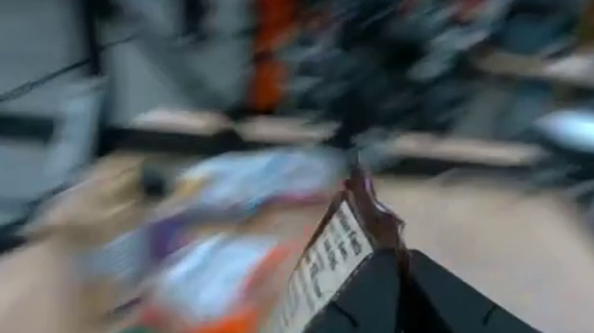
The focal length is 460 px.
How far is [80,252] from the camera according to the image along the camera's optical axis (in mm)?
386

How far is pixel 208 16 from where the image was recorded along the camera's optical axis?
286.4 cm

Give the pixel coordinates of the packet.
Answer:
[345,241]

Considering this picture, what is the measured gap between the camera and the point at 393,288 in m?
0.080

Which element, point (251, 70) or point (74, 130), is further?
point (251, 70)

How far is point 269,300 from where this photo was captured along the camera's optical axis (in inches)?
18.11

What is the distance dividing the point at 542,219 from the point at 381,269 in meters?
0.653

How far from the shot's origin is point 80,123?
2.174 ft

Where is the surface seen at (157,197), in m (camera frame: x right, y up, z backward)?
(-0.127, -0.029, -0.444)

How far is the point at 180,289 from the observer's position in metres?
0.410

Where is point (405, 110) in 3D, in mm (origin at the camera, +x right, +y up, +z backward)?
(125, 64, -525)

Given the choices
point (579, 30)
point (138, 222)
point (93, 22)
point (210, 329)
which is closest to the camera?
point (210, 329)

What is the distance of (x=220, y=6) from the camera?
2.757 meters

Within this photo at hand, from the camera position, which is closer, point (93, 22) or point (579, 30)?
point (93, 22)

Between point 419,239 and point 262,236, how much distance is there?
19.7 centimetres

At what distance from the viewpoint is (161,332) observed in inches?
16.35

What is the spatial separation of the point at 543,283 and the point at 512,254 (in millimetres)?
59

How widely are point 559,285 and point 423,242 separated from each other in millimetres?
166
